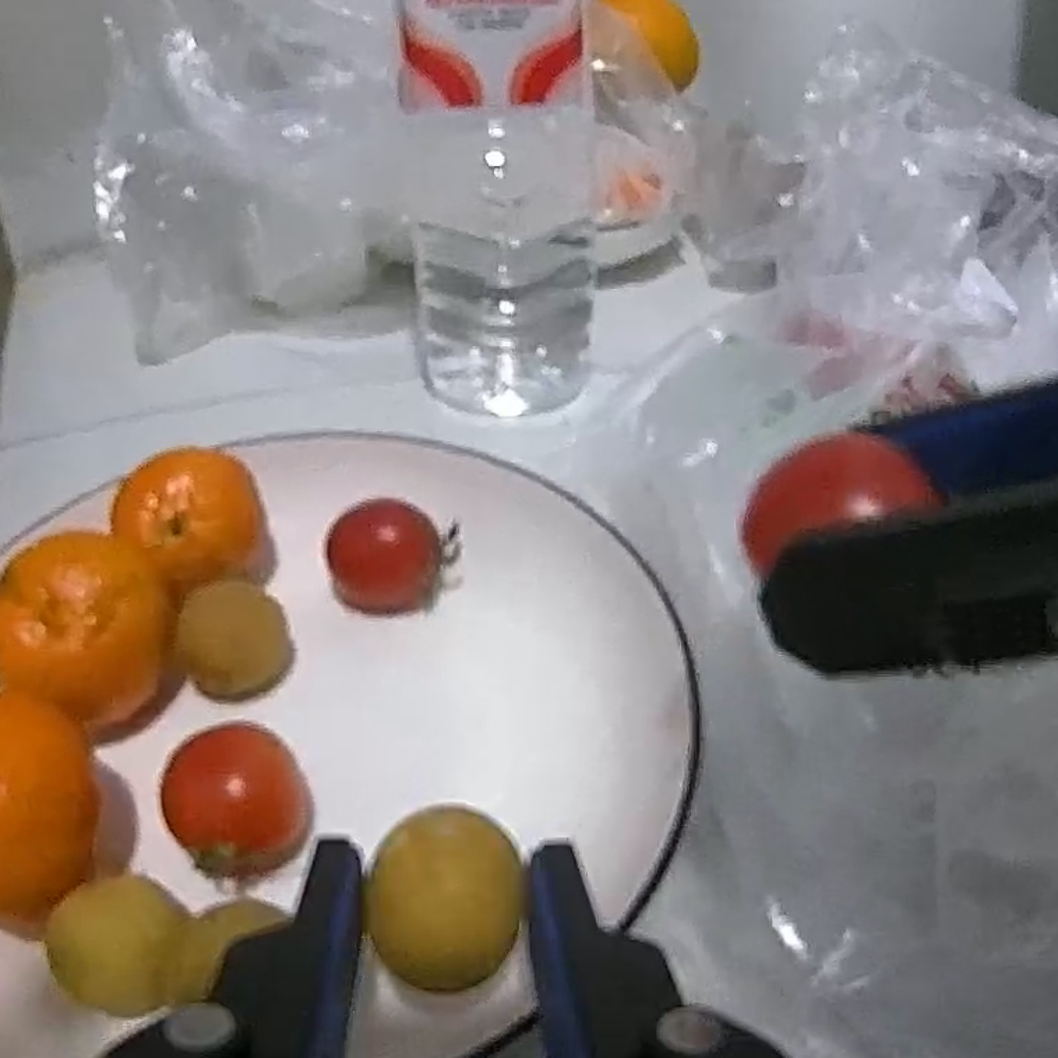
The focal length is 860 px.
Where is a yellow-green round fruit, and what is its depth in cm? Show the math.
Position in the image: (447, 873)
Opposite edges: (444, 807), (444, 991)
Size in the image = 991 − 807 = 184 px
Actual size ≈ 2.6 cm
Distance = focal length × actual size / size in the image = 860 × 2.6 / 184 = 12.2 cm
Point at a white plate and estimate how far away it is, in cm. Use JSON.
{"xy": [540, 702], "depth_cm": 18.7}
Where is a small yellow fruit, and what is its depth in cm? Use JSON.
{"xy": [183, 973], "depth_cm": 12.5}
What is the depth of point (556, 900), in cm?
10.4
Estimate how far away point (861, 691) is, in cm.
19.2
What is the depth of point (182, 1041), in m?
0.074
